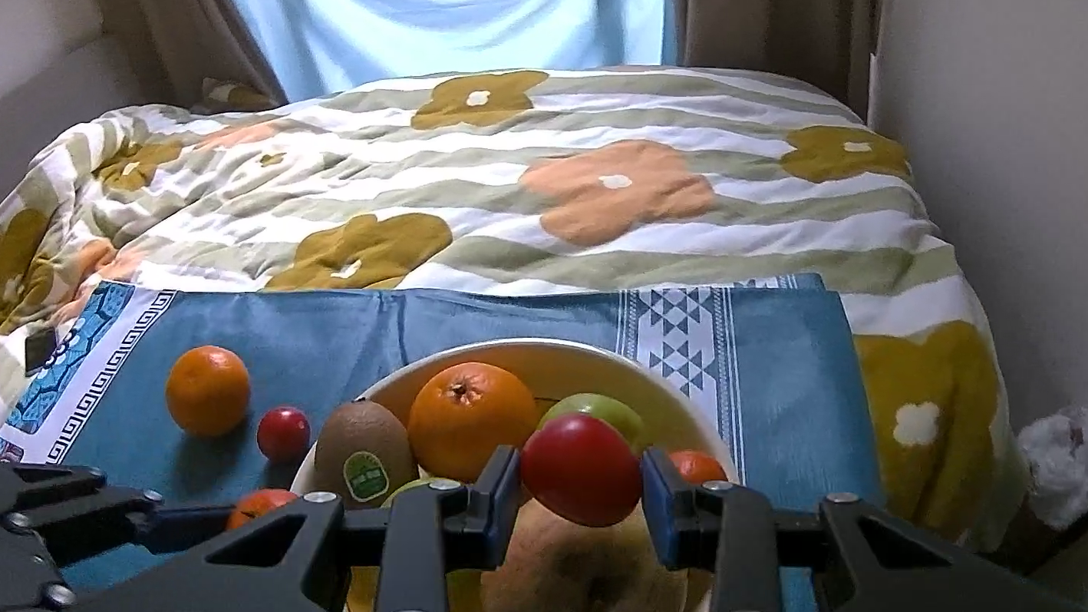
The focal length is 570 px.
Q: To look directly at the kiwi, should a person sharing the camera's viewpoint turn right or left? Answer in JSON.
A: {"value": "left"}
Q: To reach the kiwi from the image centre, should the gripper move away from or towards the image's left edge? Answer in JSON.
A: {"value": "towards"}
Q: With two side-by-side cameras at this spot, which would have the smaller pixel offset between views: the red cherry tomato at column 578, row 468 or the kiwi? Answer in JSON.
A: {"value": "the kiwi"}
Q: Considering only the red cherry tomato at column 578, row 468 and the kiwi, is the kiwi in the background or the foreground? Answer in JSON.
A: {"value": "the background"}
